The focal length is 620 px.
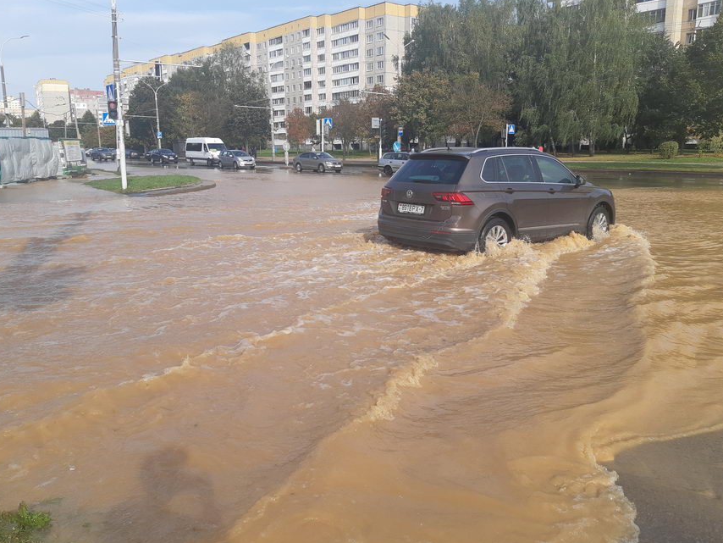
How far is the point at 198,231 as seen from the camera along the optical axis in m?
12.5

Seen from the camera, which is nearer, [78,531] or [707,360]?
[78,531]

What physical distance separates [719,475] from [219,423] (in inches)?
117

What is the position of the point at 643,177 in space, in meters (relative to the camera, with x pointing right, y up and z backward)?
(15.10, 5.03, -33.12)

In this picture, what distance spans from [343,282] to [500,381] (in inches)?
139

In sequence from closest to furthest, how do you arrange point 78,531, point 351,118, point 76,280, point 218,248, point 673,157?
1. point 78,531
2. point 76,280
3. point 218,248
4. point 673,157
5. point 351,118

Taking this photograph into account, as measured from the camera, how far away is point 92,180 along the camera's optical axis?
3019 cm

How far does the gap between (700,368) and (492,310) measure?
7.02ft

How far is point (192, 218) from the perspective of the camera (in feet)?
48.2

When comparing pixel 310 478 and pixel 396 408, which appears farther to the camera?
pixel 396 408

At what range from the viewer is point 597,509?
307cm

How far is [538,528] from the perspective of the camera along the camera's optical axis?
2.92 meters

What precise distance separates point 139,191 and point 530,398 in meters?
20.5

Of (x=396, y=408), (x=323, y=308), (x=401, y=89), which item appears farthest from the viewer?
(x=401, y=89)

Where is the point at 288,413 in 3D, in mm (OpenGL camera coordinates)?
(-497, -964, -4170)

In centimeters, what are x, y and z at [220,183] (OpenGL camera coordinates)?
(-677, 422, -2959)

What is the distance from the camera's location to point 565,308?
6.81 m

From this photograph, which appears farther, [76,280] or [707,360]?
[76,280]

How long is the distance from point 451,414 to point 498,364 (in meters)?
1.07

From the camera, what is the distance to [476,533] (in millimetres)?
2895

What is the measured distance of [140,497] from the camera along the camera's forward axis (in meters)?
3.18

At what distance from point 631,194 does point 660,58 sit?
123ft

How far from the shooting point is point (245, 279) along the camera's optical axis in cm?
816
